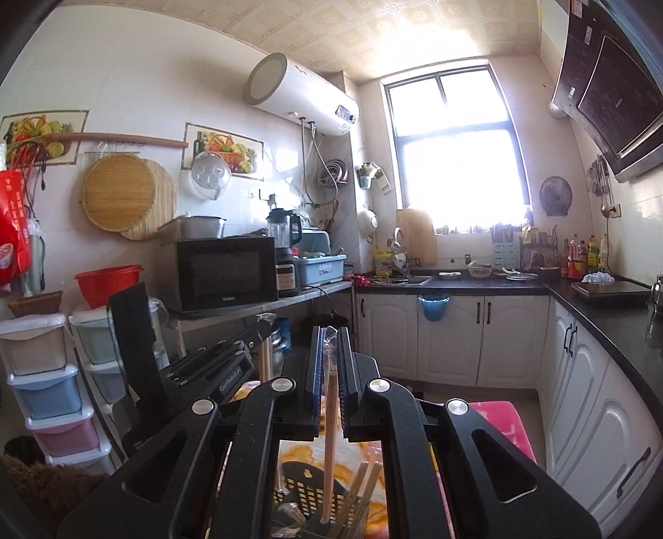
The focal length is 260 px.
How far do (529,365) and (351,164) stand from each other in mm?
1923

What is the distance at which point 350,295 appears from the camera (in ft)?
5.556

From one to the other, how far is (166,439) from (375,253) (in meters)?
2.136

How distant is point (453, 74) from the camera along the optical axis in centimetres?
166.1

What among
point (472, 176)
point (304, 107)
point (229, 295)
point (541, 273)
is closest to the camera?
point (229, 295)

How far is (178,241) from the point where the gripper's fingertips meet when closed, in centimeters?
86.0

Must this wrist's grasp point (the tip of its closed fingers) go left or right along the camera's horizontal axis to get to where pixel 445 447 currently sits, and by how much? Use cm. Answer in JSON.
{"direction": "right", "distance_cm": 3.1}

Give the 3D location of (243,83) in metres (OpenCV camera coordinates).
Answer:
(-0.603, -1.324, 1.343)

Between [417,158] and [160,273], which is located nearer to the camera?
[160,273]

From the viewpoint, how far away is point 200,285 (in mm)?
839

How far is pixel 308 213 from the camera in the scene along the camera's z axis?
75.44 inches

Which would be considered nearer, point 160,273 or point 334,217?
point 160,273

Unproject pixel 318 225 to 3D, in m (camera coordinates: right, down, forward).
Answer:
(-0.082, -0.377, 2.006)

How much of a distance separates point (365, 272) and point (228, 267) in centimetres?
132.7

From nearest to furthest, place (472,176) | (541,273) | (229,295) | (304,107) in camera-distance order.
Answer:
(229,295) → (541,273) → (304,107) → (472,176)

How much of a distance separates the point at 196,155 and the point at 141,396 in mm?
1404

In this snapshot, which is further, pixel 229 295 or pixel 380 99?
pixel 380 99

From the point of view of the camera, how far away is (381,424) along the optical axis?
0.209ft

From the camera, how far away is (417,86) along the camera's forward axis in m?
1.904

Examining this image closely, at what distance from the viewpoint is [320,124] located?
1.670 meters

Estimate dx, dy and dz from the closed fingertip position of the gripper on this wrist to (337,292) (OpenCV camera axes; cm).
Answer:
(5.4, 10.4, 164.5)

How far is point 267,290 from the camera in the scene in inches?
38.56

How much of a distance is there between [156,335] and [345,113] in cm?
186.8

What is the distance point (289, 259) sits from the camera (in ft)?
4.152

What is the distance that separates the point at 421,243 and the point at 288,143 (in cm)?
129.6

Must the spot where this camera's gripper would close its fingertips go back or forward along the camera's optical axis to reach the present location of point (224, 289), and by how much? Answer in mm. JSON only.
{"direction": "forward", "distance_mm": 761}

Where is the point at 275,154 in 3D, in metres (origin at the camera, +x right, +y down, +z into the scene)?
(-0.379, -0.838, 1.634)
